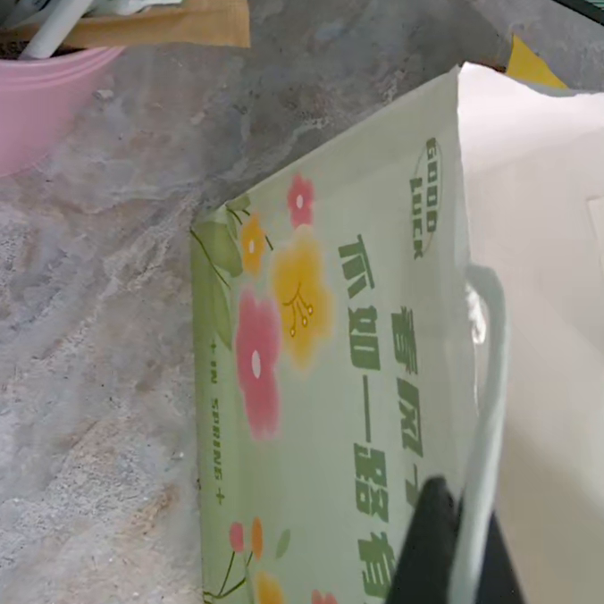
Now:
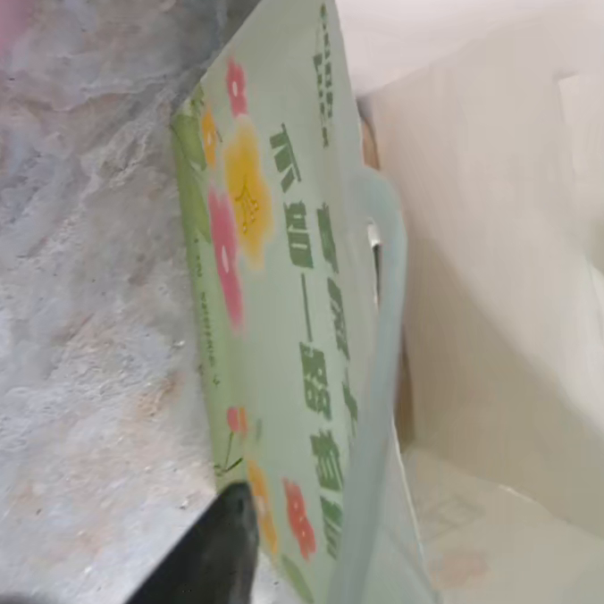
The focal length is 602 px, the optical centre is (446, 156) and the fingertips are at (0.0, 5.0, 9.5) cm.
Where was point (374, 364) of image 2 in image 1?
[467, 451]
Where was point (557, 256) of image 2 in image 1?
[582, 358]
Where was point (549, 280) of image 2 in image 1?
[572, 380]
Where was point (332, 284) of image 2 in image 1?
[405, 384]
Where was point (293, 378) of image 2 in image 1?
[341, 481]
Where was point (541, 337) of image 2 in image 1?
[561, 433]
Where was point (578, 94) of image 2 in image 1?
out of view
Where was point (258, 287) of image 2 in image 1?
[301, 390]
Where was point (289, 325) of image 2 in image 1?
[342, 427]
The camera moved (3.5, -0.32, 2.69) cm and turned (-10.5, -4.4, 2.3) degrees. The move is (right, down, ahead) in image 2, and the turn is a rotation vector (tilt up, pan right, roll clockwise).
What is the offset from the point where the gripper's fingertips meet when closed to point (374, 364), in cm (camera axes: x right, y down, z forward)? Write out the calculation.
In image 1: (467, 451)
Lens distortion: small
Without the rotation = (467, 451) rotated by (10.5, 4.4, -2.3) degrees = (520, 324)
Shift in x = 520 - 374 = 146 px
Pixels from centre = 520 - 446 = 74 px
Depth = (focal length * move right - pixels from centre * move ahead) / shift = (602 * 3.5 - 74 * 2.69) / 146 = (2107 - 199.06) / 146 = 1907.94 / 146 = 13.1 cm
Right of the camera ≈ -1.6 cm
Down from the camera ≈ 4.2 cm
Offset = (right, down, depth) - fingertips = (-1.6, 4.2, 13.1) - (0.0, 5.0, 9.5) = (-1.6, -0.8, 3.6) cm
Between the fingers? no
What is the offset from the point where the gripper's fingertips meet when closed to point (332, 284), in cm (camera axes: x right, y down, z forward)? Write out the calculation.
In image 1: (405, 384)
Lens distortion: small
Without the rotation = (405, 384) rotated by (10.5, 4.4, -2.3) degrees = (459, 265)
Shift in x = 459 - 332 = 127 px
Pixels from centre = 459 - 446 = 13 px
Depth = (focal length * move right - pixels from centre * move ahead) / shift = (602 * 3.5 - 13 * 2.69) / 127 = (2107 - 34.97) / 127 = 2072.03 / 127 = 16.3 cm
Right of the camera ≈ -3.1 cm
Down from the camera ≈ 3.3 cm
Offset = (right, down, depth) - fingertips = (-3.1, 3.3, 16.3) - (0.0, 5.0, 9.5) = (-3.1, -1.7, 6.8) cm
Between the fingers? no
